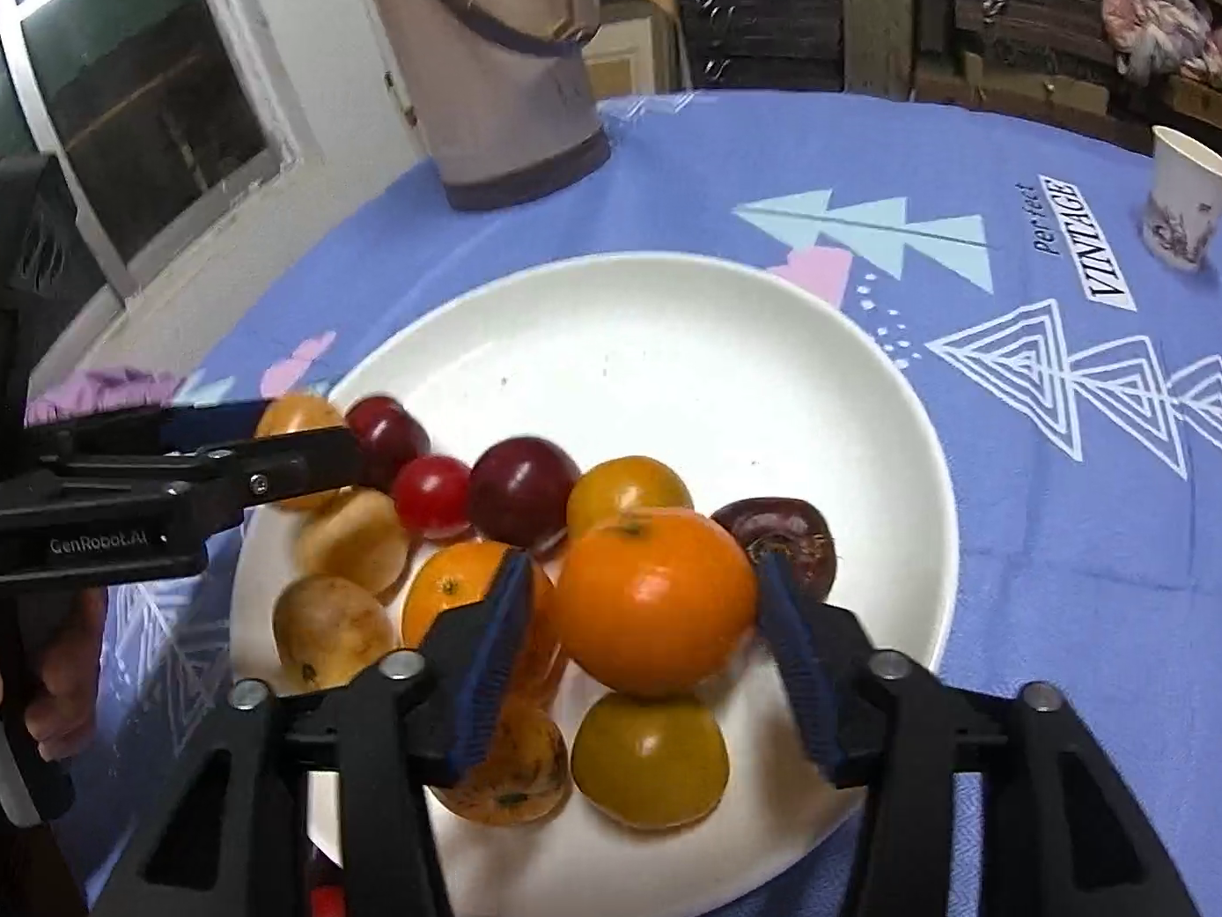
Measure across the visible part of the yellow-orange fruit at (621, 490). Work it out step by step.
True size ≈ 3.3 cm
Edges: (568, 505), (677, 476)
Size in pixels = sqrt((677 - 568)^2 + (505 - 476)^2) = 113 px
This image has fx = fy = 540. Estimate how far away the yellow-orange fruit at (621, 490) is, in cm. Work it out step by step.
Distance = focal length * true size / size in pixels = 540 * 3.3 / 113 = 15.8 cm
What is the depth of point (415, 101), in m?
0.36
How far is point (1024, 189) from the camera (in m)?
0.29
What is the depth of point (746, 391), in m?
0.21
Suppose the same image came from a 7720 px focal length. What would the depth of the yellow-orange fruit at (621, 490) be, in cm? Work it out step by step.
Distance = focal length * true size / size in pixels = 7720 * 3.3 / 113 = 225.5 cm
